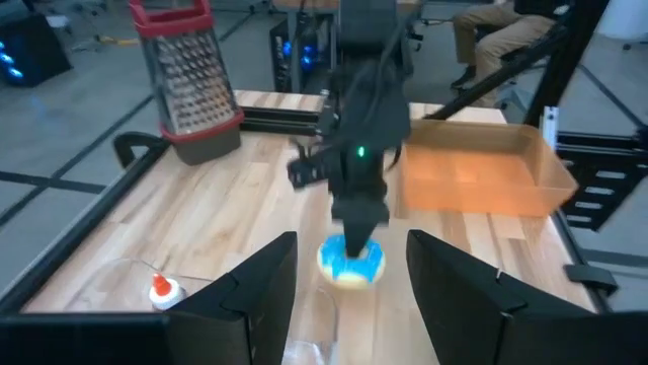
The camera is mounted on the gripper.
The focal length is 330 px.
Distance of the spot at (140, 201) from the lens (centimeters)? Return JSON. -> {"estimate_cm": 57.6}
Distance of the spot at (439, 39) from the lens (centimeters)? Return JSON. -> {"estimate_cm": 368.8}
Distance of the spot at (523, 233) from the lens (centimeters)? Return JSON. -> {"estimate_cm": 51.3}
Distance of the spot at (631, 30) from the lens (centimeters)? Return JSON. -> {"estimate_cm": 332.7}
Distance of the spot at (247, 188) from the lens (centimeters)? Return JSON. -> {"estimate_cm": 60.4}
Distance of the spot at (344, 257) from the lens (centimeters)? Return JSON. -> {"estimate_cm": 39.2}
